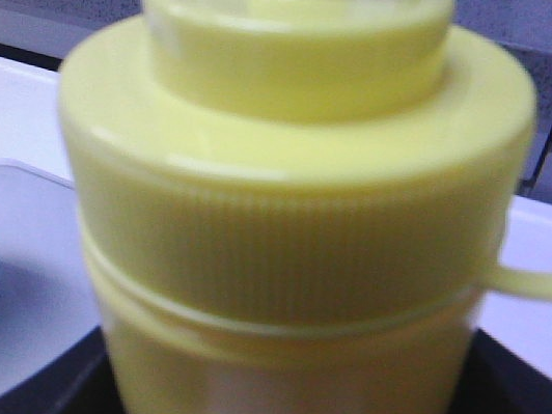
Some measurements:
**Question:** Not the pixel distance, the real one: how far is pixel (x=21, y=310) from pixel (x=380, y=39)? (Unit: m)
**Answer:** Around 0.199 meters

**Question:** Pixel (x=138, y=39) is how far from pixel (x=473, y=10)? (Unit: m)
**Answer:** Around 0.321 meters

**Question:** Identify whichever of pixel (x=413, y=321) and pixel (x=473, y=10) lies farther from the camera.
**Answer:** Pixel (x=473, y=10)

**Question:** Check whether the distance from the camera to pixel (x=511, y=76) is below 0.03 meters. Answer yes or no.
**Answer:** No

